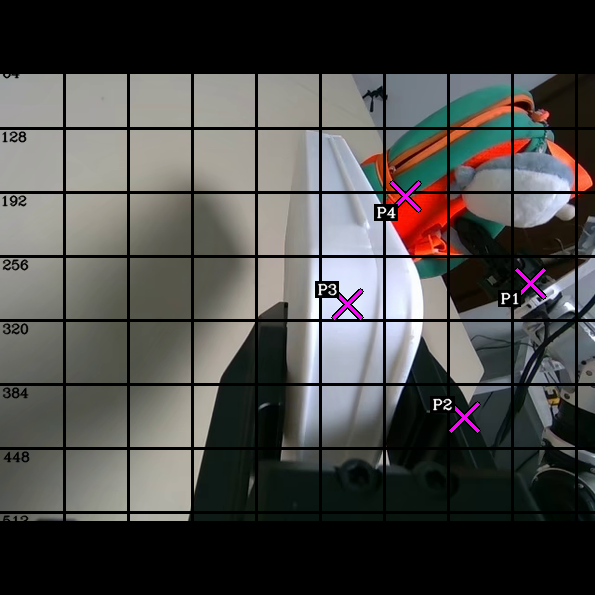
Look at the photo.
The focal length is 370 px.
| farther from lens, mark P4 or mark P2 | mark P4 |
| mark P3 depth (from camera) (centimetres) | 7.5 |
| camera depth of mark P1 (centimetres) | 39.2 |
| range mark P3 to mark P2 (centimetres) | 3.7 |
